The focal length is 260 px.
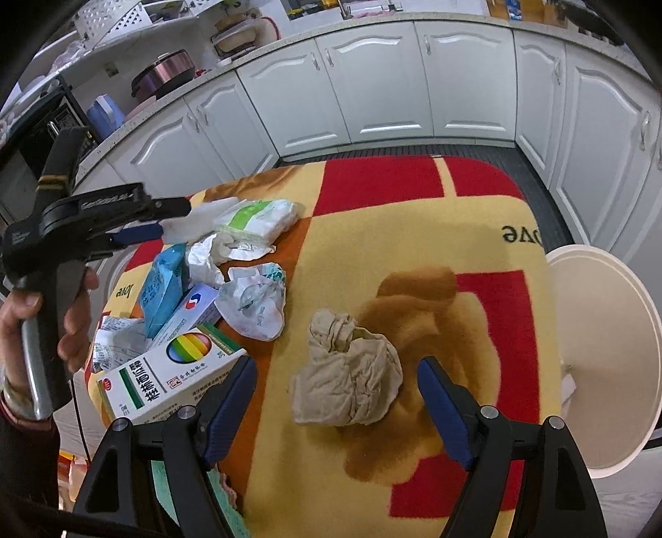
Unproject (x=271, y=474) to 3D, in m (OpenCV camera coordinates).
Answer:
(-0.039, 0.114, 0.128)

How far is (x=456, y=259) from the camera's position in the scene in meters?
0.168

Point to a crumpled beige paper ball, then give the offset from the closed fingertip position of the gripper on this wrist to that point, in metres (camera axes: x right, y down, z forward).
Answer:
(347, 377), offset (0.006, 0.001, -0.017)

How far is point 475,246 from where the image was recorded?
0.554 feet

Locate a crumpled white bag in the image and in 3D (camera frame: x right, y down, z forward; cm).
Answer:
(254,302), at (-5.5, 0.6, 17.4)

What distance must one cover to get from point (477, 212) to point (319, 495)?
0.238 meters

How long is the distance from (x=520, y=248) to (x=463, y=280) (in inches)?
2.39

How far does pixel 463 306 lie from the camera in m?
0.150

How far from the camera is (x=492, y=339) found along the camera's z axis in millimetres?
133

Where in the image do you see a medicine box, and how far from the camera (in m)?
(173, 377), 0.127 m

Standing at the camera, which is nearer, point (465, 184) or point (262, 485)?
point (262, 485)

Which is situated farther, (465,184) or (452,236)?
(465,184)

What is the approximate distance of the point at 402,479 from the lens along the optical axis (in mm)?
109

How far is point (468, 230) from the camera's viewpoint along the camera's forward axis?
0.583ft

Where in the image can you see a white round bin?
(608, 356)

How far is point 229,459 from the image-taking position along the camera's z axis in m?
0.139

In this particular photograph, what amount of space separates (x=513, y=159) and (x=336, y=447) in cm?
141.4

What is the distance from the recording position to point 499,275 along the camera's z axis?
5.98 inches

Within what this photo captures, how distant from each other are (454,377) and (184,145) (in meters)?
1.078

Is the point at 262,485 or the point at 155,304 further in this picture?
the point at 155,304

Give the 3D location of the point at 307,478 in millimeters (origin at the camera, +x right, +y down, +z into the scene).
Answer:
(-15, 109, 123)
